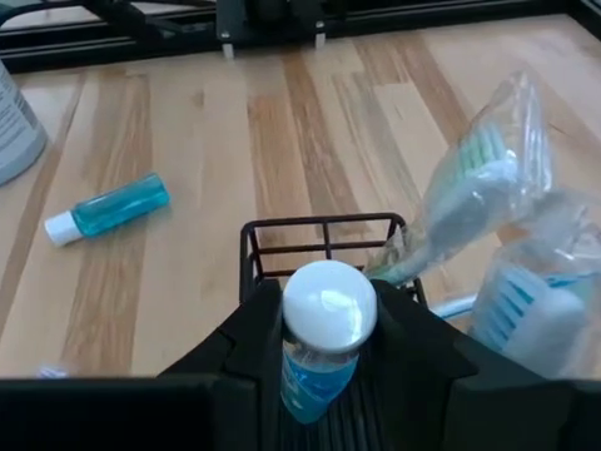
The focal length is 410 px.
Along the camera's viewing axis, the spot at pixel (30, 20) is 52 centimetres out.
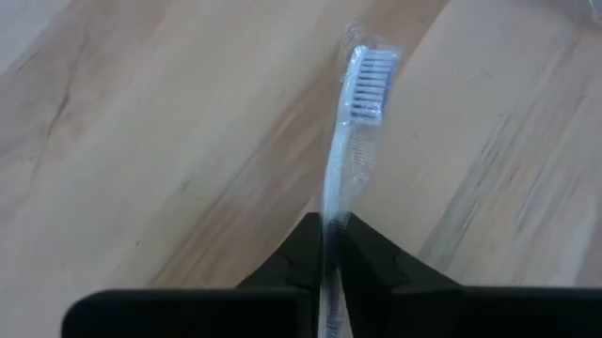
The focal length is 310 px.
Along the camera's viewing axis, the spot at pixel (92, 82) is 12 centimetres out.
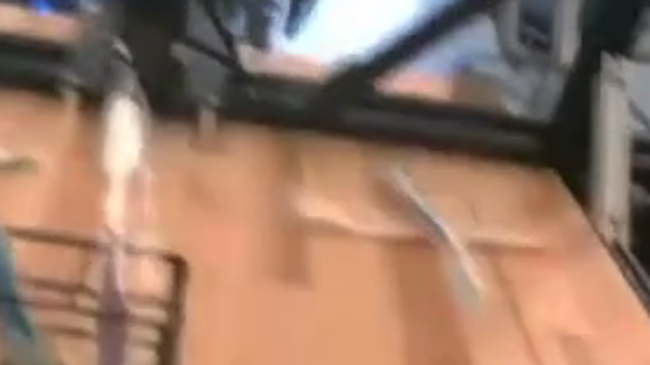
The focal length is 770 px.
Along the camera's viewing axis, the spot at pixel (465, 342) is 44 centimetres out.
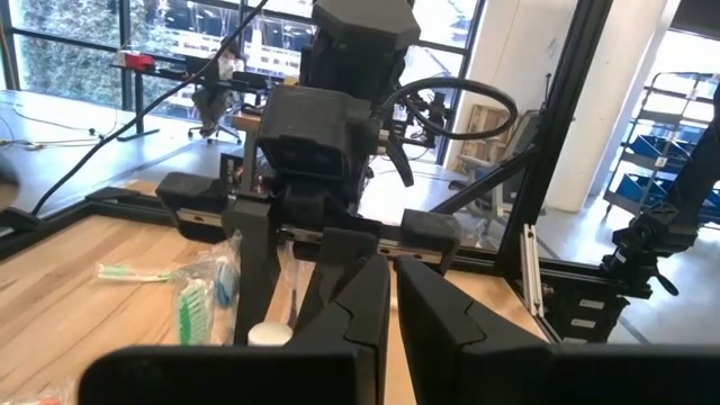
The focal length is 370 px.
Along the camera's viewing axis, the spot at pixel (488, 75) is 384 centimetres out.
